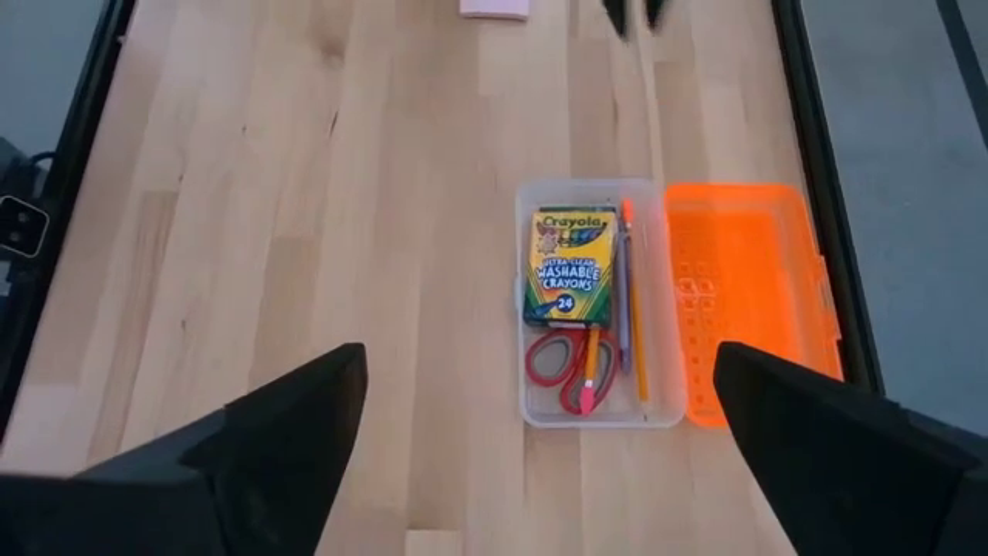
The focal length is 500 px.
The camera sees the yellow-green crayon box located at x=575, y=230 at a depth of 0.434 meters.
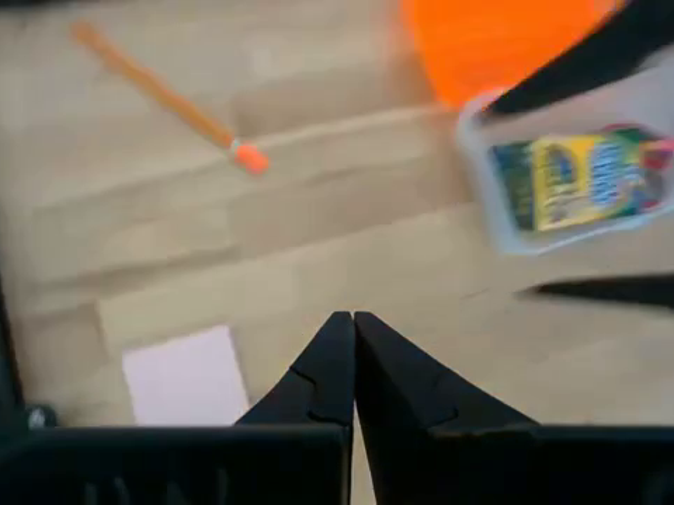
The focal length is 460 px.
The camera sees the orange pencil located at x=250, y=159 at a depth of 0.362 meters.
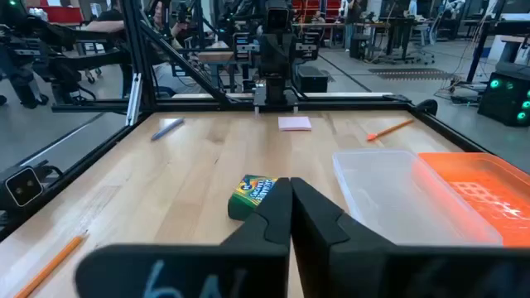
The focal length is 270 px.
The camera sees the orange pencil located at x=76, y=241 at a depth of 0.320 meters.
